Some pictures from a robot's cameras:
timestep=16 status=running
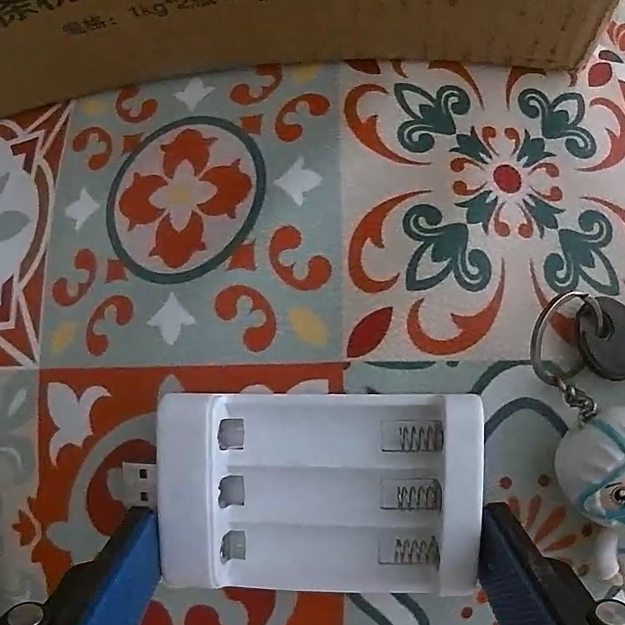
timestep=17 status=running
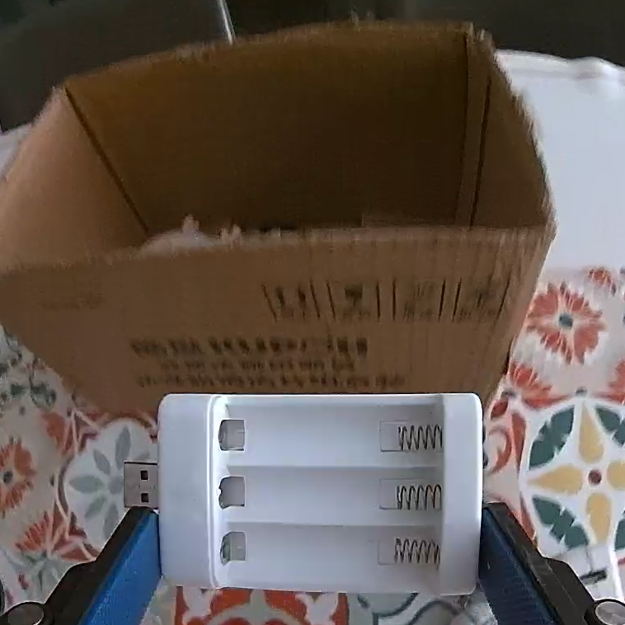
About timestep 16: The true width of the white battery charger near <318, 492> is 1.8 inches.
